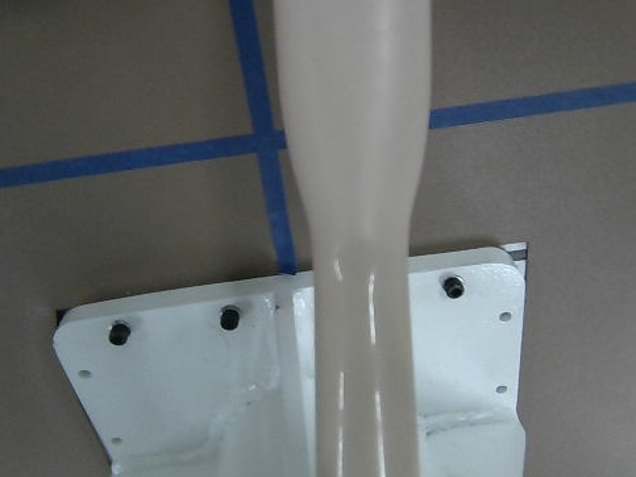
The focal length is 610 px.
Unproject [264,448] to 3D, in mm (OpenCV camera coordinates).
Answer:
(-30, 116, 343)

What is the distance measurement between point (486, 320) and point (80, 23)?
0.253 metres

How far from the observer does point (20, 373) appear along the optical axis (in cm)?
35.5

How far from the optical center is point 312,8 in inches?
5.34

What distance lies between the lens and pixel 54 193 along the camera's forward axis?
0.956 ft

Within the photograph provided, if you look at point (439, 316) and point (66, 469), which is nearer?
point (439, 316)

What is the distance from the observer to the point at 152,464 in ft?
1.263

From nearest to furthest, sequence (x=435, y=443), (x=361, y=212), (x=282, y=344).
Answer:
(x=361, y=212)
(x=282, y=344)
(x=435, y=443)

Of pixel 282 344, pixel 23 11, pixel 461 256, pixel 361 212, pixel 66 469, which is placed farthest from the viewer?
pixel 66 469

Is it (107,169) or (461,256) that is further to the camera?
(461,256)

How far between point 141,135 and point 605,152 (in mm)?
225

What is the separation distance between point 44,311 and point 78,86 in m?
0.133

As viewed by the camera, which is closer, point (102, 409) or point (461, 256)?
point (461, 256)

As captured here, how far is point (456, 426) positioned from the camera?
1.261 feet

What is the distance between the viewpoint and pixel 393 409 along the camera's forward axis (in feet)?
0.431

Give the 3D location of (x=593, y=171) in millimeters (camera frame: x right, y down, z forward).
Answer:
(139, -34, 307)

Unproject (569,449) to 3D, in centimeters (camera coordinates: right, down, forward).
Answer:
(17.5, 14.7, 43.3)

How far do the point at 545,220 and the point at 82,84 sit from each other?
238mm

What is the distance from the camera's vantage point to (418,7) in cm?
14.0

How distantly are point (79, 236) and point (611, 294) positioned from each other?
296mm

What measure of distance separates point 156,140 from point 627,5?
0.714 ft

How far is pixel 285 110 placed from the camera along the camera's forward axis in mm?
143

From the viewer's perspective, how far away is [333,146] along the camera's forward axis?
0.135 meters
